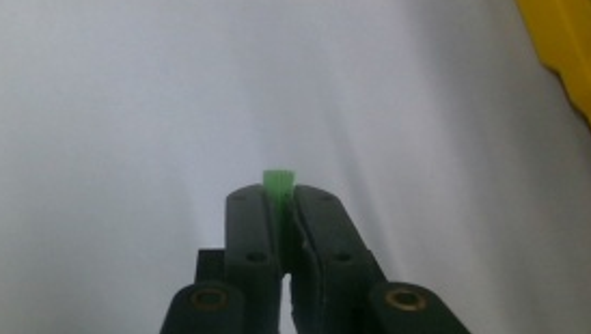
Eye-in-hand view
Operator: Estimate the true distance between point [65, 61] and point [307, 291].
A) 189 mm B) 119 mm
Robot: A
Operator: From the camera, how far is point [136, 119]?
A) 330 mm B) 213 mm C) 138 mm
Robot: B
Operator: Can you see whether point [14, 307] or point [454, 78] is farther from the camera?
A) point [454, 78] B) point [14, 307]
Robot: A
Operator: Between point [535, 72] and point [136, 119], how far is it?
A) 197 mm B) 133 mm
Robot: A
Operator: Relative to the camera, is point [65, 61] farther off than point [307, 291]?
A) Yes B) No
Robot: A
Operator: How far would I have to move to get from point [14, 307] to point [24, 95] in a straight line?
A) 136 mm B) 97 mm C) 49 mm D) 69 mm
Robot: B
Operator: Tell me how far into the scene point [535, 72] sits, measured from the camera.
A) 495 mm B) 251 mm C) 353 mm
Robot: B
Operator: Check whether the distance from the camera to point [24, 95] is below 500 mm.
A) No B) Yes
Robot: B
